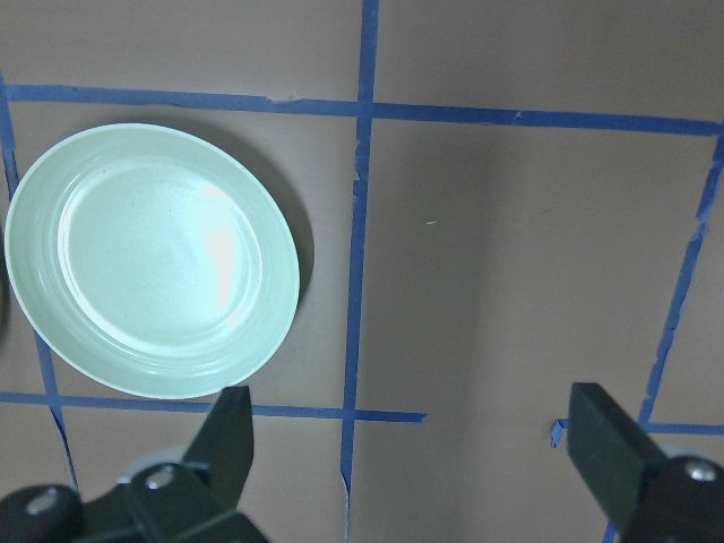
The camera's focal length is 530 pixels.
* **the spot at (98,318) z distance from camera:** 15.2in
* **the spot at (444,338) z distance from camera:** 15.7in
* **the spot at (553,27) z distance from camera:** 12.7in
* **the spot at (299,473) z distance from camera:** 17.6in
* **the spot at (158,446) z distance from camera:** 17.2in
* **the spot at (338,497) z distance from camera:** 17.9in
